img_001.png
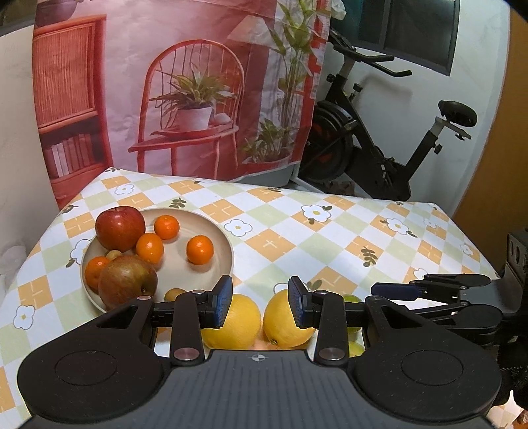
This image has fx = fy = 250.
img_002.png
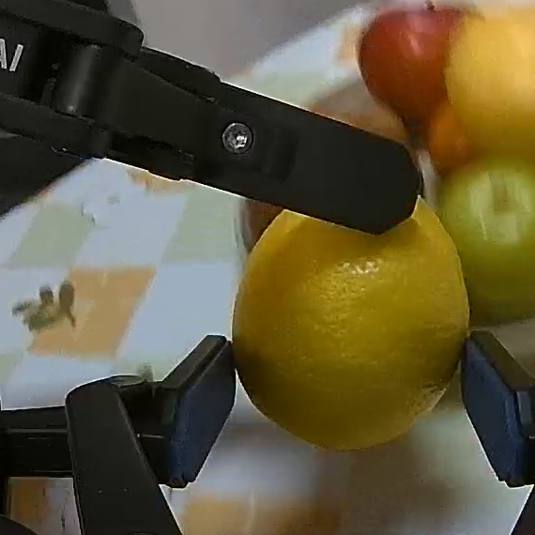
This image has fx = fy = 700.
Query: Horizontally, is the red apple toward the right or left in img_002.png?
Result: Right.
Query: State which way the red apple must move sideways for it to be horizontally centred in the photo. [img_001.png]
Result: Right.
